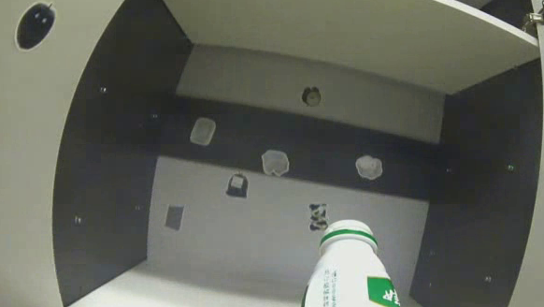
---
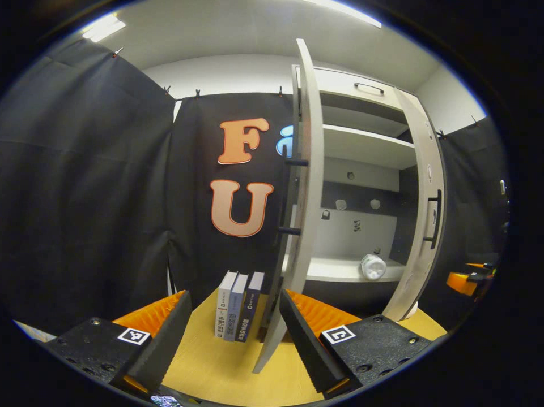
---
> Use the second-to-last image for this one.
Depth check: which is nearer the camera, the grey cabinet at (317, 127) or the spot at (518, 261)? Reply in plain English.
the spot at (518, 261)
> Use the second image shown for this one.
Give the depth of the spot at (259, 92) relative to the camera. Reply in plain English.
101.4 cm from the camera.
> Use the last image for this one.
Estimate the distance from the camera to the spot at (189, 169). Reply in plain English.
The camera is 95.1 cm from the spot at (189, 169).
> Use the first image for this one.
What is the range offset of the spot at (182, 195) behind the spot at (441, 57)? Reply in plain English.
That's about 13.2 cm.
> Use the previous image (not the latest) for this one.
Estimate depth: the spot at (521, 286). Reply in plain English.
18.6 cm, roughly.
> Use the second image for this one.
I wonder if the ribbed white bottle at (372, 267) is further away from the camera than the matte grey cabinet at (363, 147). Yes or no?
No.
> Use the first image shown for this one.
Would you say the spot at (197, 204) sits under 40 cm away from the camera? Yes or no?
No.
